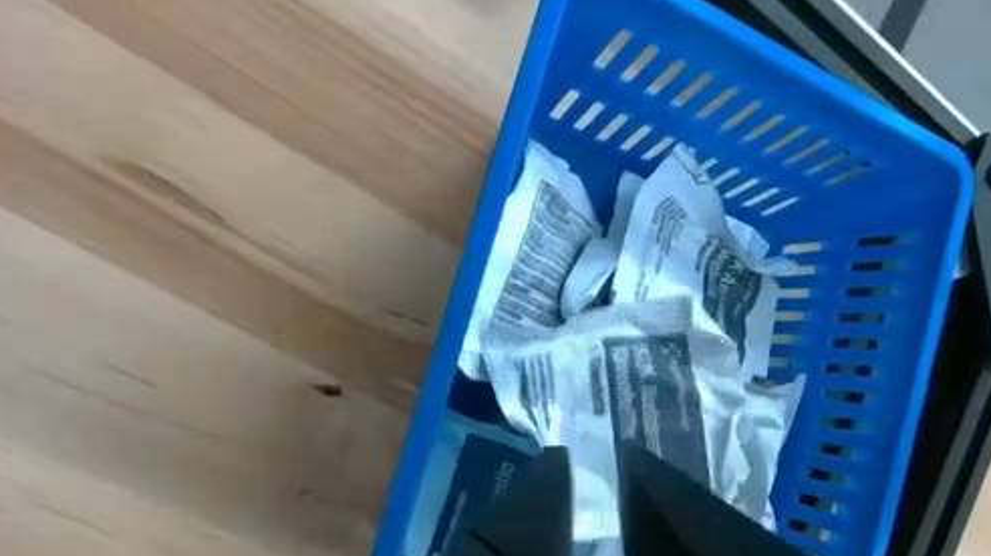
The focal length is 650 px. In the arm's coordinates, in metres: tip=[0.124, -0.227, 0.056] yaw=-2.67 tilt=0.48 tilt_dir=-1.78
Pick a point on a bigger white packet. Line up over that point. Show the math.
Bigger white packet: pixel (691, 248)
Going straight down, the gripper lands at: (523, 438)
Gap right in the picture ≈ 0.046 m
Gap up in the picture ≈ 0.047 m
Picture right, in the arm's axes = (cos(yaw), sin(yaw)) = (cos(-2.67), sin(-2.67)) = (-0.891, -0.454)
Picture up, in the arm's axes = (-sin(yaw), cos(yaw)) = (0.454, -0.891)
Move = gap right × picture right + gap up × picture up = 0.046 × (-0.891, -0.454) + 0.047 × (0.454, -0.891) = (-0.020, -0.063) m
New position = tip + move = (0.124, -0.227) + (-0.020, -0.063) = (0.104, -0.290) m
Distance to move = √((-0.020)² + (-0.063)²) = 0.066 m
Lined up to begin with (within 0.02 m)? 0.066 ≥ 0.02, so no
